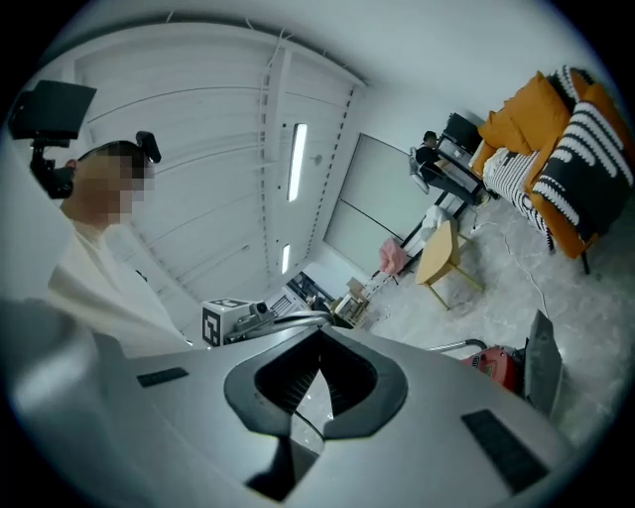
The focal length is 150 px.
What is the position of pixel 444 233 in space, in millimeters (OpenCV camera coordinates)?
(1368, -237, 1327)

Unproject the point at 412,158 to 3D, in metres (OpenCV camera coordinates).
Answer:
(1.474, -1.519, 1.876)

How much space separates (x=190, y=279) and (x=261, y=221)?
5.310ft

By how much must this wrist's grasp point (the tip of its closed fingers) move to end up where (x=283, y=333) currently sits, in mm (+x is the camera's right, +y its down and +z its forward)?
(-15, -2, -17)

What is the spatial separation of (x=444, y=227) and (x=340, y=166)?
106.67 inches

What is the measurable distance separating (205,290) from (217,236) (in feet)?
4.021

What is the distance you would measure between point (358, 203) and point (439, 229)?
2410 millimetres

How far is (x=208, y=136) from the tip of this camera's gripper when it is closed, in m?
2.020

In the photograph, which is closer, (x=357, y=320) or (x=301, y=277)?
(x=357, y=320)

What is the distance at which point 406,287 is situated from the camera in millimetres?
2713

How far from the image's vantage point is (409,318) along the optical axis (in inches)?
70.60

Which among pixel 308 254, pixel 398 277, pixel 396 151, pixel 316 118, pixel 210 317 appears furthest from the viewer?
pixel 308 254

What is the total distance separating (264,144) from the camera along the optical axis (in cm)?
171.5

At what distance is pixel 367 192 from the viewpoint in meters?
3.402

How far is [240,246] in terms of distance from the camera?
2670 millimetres

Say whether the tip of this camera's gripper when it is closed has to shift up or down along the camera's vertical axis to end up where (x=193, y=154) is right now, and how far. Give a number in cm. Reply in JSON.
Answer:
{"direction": "up", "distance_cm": 112.1}

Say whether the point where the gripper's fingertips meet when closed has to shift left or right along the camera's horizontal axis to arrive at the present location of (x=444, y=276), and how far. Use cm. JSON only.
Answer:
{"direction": "right", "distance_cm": 166.3}

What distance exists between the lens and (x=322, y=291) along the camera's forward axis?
650.4 cm

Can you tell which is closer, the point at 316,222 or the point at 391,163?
the point at 391,163

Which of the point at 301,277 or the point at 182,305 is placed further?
the point at 301,277

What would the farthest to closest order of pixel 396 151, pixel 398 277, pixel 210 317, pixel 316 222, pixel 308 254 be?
pixel 308 254 → pixel 316 222 → pixel 398 277 → pixel 396 151 → pixel 210 317

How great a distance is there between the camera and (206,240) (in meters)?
1.967

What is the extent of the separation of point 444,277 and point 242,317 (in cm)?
225.0

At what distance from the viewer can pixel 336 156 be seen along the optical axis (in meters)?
3.143

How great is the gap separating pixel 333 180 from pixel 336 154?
635 mm

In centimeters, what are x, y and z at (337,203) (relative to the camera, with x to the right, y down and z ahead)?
(57.4, -146.9, 411.4)

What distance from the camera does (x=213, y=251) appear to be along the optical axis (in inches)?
86.77
